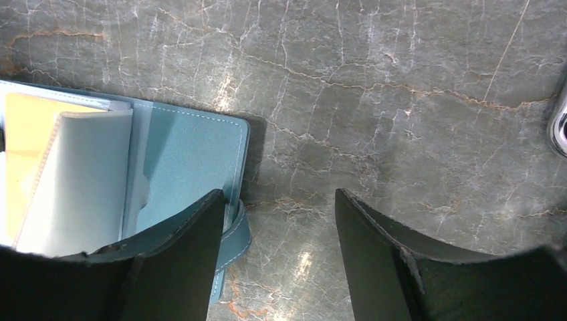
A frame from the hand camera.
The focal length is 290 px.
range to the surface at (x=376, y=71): 15 cm
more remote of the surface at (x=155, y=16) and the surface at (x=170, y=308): the surface at (x=155, y=16)
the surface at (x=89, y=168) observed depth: 14 cm
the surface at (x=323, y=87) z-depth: 15 cm
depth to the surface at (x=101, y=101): 16 cm
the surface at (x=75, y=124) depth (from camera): 13 cm
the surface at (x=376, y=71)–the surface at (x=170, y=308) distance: 14 cm
